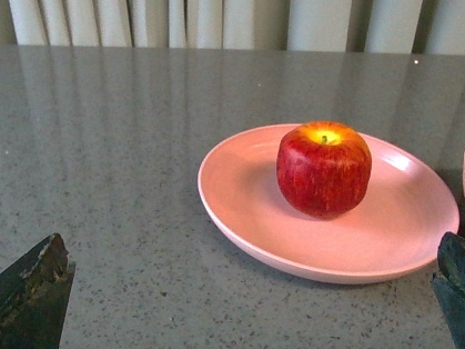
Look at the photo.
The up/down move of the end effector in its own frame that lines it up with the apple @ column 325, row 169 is 100 mm down.
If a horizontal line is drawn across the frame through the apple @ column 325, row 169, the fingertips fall below it.
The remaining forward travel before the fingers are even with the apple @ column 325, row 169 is 183 mm.
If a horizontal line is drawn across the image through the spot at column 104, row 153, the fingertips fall below it.
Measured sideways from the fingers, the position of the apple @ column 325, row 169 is 76 mm to the right.
